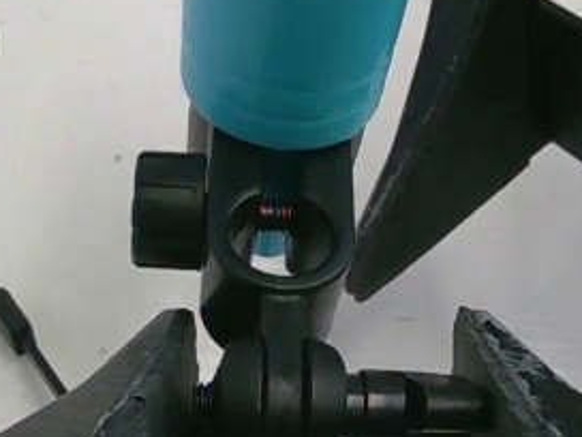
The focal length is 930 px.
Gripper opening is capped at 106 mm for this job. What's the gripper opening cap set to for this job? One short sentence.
The gripper opening is capped at 106 mm.
So how far is the spot at (433, 403) from the surface at (75, 97) (centimeters)?
28.1 cm
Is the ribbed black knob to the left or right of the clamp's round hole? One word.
Left
Determine whether the surface at (43, 326) or the surface at (390, 26) is closer to the camera.
the surface at (390, 26)
Tell me: the spot at (433, 403) or the surface at (75, 97), which is nearer the camera?
the spot at (433, 403)
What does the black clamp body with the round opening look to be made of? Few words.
Black plastic, by the look
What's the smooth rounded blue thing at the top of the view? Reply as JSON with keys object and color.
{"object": "cylinder", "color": "blue"}
